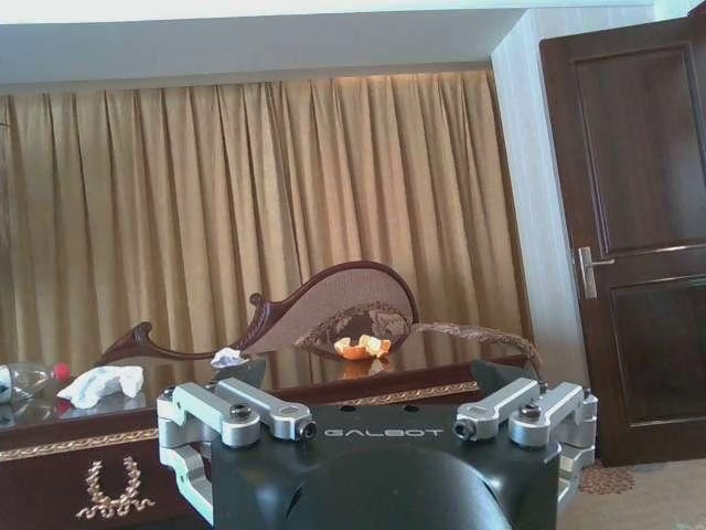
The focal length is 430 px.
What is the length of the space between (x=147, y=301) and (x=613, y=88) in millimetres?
2716

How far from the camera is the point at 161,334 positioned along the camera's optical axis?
2584 mm

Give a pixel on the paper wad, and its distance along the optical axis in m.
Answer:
(102, 383), 0.641 m

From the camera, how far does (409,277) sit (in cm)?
280.1

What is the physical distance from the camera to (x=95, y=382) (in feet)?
2.097

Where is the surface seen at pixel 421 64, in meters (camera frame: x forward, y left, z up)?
(2.813, -0.478, 1.322)

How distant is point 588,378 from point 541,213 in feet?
2.766

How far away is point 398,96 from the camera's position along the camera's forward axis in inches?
114.93

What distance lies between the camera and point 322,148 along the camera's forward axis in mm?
2831

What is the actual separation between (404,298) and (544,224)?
825mm

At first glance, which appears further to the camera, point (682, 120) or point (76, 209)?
point (76, 209)

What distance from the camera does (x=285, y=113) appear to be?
2.809m

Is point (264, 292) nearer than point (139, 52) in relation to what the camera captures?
No

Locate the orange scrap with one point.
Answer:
(363,347)

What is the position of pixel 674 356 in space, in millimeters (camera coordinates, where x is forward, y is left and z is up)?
(1920, -1460, -401)

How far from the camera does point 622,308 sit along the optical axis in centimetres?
194.7

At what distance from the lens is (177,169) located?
8.766 ft

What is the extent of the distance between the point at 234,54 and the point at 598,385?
2.436 m

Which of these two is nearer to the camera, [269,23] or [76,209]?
[269,23]
